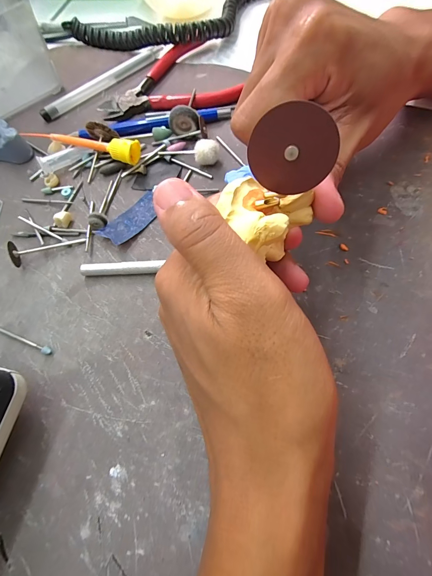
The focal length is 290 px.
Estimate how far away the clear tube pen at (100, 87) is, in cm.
25.6
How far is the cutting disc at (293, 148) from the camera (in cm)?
10.8
